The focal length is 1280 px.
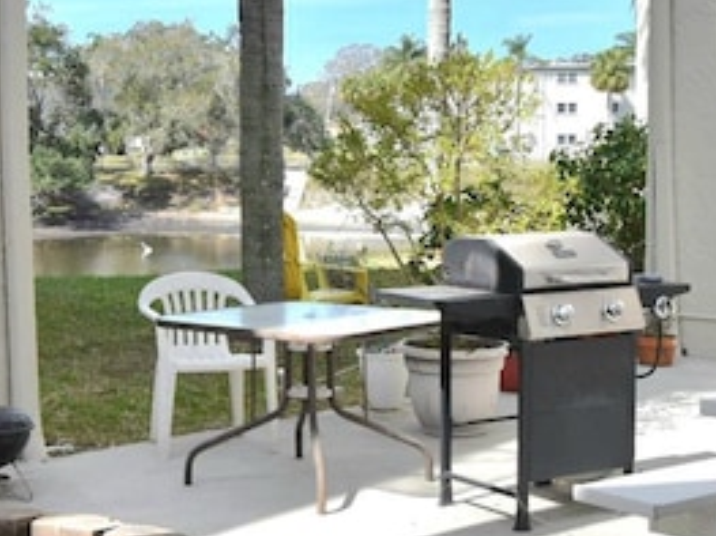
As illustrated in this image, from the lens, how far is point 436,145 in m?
7.31

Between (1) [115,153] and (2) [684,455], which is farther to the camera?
(1) [115,153]

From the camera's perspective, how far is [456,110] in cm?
725

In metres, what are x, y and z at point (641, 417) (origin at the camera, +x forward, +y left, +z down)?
(5.84, -1.24, 0.66)

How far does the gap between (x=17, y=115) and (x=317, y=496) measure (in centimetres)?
181

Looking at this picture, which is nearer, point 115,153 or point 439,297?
point 439,297

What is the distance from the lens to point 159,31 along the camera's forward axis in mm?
31089

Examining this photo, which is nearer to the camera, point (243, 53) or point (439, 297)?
point (439, 297)

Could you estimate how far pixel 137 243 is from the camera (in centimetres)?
2261

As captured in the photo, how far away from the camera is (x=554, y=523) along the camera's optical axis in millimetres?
4158

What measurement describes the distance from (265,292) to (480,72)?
1.73m

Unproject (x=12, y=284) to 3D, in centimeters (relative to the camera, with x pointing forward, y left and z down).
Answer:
(478, 132, 6)

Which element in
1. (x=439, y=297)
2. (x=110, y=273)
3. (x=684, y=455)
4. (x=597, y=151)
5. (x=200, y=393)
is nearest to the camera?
(x=439, y=297)

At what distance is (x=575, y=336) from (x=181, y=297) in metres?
2.16

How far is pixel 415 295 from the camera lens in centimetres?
396

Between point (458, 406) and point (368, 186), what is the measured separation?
221 centimetres

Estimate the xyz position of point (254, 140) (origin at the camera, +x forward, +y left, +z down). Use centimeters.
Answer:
(750, 61, -76)

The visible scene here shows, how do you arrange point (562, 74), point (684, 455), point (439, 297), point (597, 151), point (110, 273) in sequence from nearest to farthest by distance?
point (439, 297), point (684, 455), point (597, 151), point (110, 273), point (562, 74)

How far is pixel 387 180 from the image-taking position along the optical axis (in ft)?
23.8

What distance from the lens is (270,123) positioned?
7.52 metres

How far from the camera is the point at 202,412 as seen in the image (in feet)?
21.6

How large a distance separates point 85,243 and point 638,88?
13.6 m

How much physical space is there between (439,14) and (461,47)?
616 centimetres
